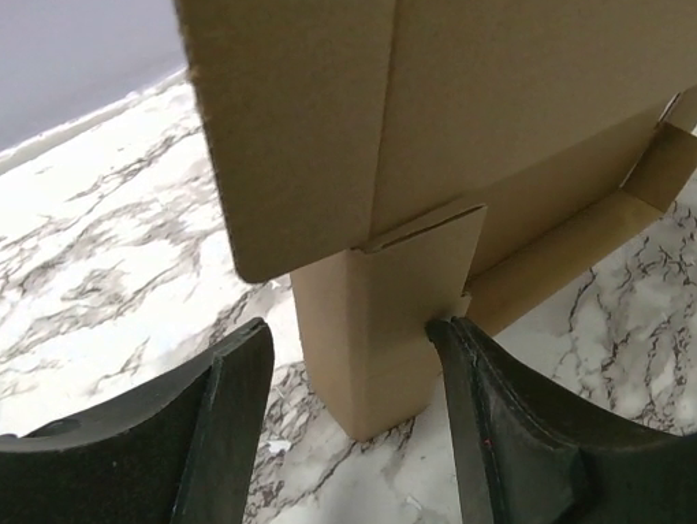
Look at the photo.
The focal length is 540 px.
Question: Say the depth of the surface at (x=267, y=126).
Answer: 0.074 metres

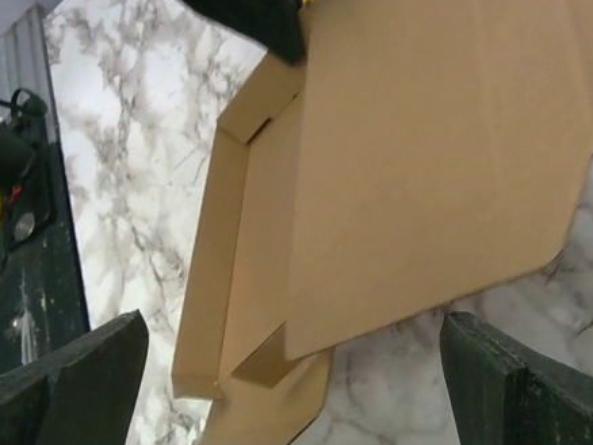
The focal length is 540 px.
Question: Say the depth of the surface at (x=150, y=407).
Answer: 0.376 metres

